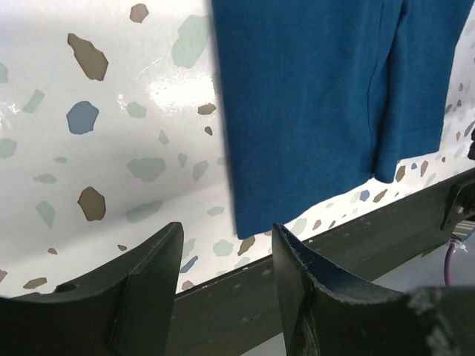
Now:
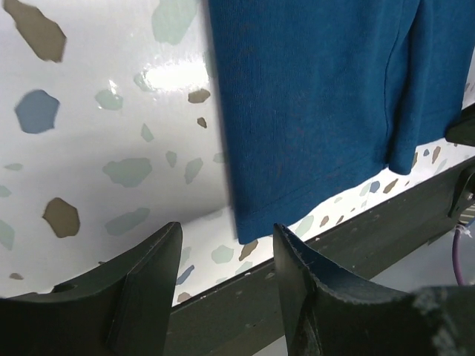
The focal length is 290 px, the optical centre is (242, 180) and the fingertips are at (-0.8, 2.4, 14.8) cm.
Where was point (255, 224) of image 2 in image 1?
[252, 221]
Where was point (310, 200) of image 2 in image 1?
[302, 203]
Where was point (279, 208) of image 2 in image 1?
[274, 208]
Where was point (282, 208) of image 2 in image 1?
[276, 209]
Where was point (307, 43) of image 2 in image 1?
[296, 68]
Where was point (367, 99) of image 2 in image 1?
[351, 115]
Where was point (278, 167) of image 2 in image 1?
[273, 171]
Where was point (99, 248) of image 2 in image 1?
[119, 233]
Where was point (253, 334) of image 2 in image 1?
[249, 328]
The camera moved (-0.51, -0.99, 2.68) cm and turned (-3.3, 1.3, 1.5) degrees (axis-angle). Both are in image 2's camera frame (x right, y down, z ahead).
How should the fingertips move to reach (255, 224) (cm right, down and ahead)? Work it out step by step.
Same point in image 1: (252, 221)
Lens distortion: small
Corrected for the turn = (252, 221) rotated by (3.3, -1.3, -1.5) degrees = (246, 204)
Parallax in y = 204 − 224 = -20 px
Pixels from centre = 204 − 180 = 24 px
Depth = (focal length × move down − pixels from centre × move ahead) / parallax = (290 × (-0.99) − 24 × 2.68) / (-20) = (-287.1 − 64.32) / (-20) = -351.42 / (-20) = 17.6 cm
Right of the camera = (x − centre x) × depth / focal length = (255 − 242) × 17.6 / 290 = 0.8 cm
Down from the camera = (y − centre y) × depth / focal length = (224 − 180) × 17.6 / 290 = 2.7 cm
From the fingertips = (right, down, depth) − fingertips = (0.8, 2.7, 17.6) − (-0.8, 2.4, 14.8) = (1.6, 0.3, 2.8) cm
Between the fingers? no
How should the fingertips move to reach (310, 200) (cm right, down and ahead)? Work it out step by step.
Same point in image 1: (302, 203)
Lens distortion: small
Corrected for the turn = (302, 203) rotated by (3.3, -1.3, -1.5) degrees = (295, 185)
Parallax in x = 295 − 310 = -15 px
Pixels from centre = 295 − 242 = 53 px
Depth = (focal length × move right − pixels from centre × move ahead) / parallax = (290 × (-0.51) − 53 × 2.68) / (-15) = (-147.9 − 142.04) / (-15) = -289.94 / (-15) = 19.3 cm
Right of the camera = (x − centre x) × depth / focal length = (310 − 242) × 19.3 / 290 = 4.5 cm
Down from the camera = (y − centre y) × depth / focal length = (200 − 180) × 19.3 / 290 = 1.3 cm
From the fingertips = (right, down, depth) − fingertips = (4.5, 1.3, 19.3) − (-0.8, 2.4, 14.8) = (5.3, -1.1, 4.5) cm
Between the fingers? no
